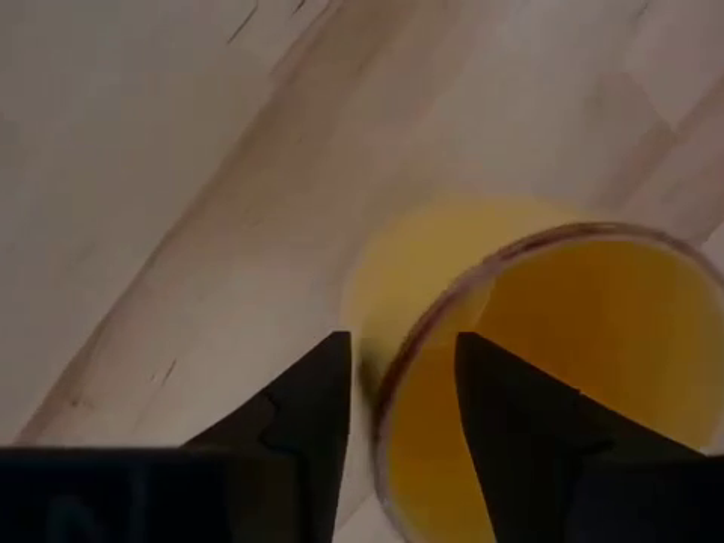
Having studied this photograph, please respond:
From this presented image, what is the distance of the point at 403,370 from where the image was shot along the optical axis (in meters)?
0.094

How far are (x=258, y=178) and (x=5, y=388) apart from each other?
124 millimetres

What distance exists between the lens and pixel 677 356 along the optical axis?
12.6 centimetres

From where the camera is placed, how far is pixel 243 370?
0.651 ft

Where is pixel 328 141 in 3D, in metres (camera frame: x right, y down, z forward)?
(-0.012, -0.048, 0.180)

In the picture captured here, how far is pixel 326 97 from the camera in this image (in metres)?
0.175

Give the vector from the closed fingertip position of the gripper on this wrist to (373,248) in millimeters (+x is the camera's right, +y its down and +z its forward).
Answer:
(-6, -29, 85)

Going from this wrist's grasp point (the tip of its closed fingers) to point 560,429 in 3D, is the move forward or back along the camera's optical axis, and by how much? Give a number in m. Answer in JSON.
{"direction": "back", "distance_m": 0.046}

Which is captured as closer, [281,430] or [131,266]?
[281,430]

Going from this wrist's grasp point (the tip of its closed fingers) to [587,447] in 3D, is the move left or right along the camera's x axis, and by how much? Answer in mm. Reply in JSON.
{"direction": "right", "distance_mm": 17}

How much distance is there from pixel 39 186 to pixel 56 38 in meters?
0.048

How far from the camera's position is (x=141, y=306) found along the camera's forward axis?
7.22 inches

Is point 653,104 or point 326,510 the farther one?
point 653,104

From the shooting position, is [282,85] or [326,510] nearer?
[326,510]

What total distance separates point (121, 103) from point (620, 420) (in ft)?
0.556

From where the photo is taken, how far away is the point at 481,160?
0.633ft

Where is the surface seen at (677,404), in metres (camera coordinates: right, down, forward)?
(0.083, 0.035, 0.126)

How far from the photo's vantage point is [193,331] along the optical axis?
0.624ft

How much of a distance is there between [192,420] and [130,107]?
0.122 metres

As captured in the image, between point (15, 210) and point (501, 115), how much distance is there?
0.585 feet

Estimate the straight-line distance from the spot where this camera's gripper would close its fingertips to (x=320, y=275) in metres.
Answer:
0.090

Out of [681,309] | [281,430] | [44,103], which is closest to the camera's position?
[281,430]

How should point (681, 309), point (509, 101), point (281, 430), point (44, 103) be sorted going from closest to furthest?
point (281, 430), point (681, 309), point (44, 103), point (509, 101)

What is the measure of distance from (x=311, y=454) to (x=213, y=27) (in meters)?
0.150

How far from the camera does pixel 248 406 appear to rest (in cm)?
7.0

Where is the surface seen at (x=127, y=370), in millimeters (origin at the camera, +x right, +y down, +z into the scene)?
(-91, 38, 189)

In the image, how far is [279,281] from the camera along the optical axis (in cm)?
19.1
